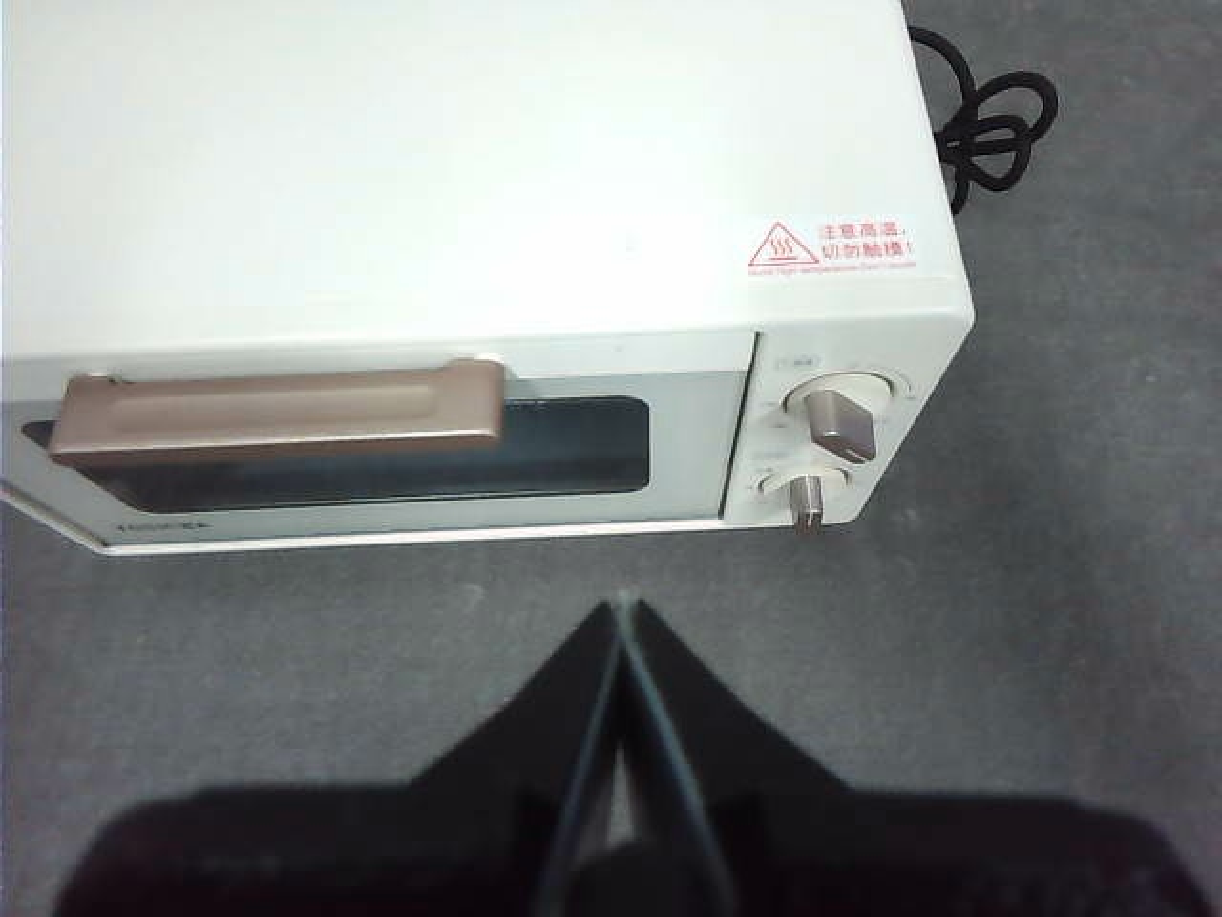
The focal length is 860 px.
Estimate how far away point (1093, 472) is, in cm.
45.3
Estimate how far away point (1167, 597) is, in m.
0.425
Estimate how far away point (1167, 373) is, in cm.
47.8
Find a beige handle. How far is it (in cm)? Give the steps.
Location: (111, 421)
Endpoints: (56, 423), (503, 403)
Size in the image = sqrt((503 - 56)^2 + (423 - 403)^2) = 447 px
True size: about 13.3 cm
Depth = focal length * true size / size in the image = 860 * 13.3 / 447 = 25.6 cm
